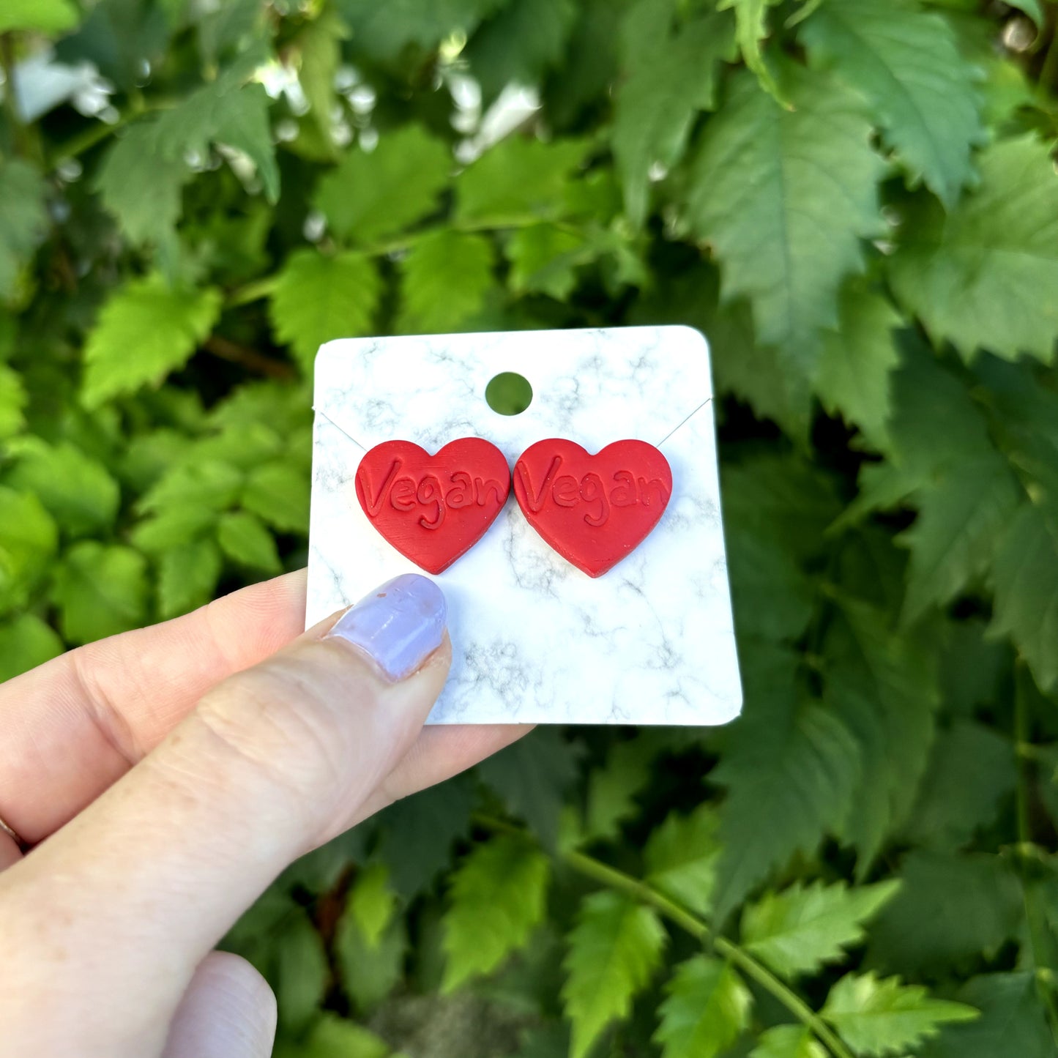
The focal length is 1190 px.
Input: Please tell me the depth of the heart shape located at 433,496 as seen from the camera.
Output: approximately 0.160 meters
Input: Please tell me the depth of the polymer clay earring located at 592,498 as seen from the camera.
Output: approximately 0.159 meters
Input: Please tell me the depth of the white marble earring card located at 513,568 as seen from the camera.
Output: approximately 0.160 meters
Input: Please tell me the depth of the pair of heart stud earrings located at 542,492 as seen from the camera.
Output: approximately 0.160 meters
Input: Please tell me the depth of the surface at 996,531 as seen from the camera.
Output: approximately 0.179 meters
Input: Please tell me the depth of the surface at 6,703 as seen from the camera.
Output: approximately 0.172 meters
